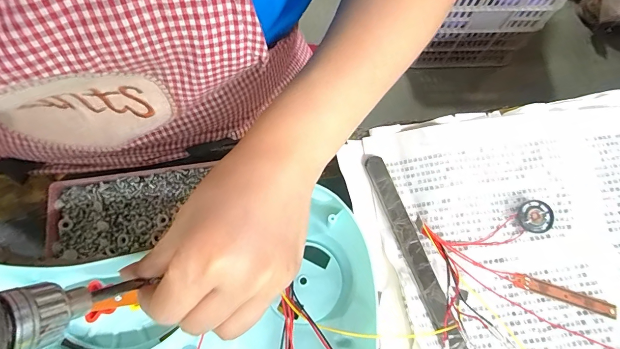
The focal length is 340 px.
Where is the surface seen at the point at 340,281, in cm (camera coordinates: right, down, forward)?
(2.2, 7.5, 23.9)

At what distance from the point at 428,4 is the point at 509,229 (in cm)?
19.8

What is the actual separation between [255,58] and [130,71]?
0.06 metres

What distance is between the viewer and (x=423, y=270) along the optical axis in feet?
0.92

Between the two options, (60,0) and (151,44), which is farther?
(151,44)

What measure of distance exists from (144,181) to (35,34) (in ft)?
0.57

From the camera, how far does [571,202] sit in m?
0.29

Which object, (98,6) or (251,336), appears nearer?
(98,6)

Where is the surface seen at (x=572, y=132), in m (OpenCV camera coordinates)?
(0.243, -0.039, 0.307)

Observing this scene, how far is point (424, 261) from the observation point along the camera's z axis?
0.28 meters

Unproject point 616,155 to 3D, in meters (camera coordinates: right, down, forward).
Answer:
(0.281, -0.018, 0.303)

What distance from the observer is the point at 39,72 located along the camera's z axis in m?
0.15

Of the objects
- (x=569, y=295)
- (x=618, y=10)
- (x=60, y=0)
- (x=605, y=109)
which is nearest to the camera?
(x=60, y=0)

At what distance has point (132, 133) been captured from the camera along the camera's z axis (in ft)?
0.74

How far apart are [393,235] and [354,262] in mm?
79

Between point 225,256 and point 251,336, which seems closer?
point 225,256

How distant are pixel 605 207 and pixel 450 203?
139 millimetres

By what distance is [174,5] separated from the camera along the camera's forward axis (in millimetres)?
146

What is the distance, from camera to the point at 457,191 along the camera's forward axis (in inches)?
11.63

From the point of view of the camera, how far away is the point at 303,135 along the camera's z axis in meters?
0.19

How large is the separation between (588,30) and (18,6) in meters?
1.65

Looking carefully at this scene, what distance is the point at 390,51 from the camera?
21.2 cm

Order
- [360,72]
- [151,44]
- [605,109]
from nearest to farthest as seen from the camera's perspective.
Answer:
[151,44] → [360,72] → [605,109]
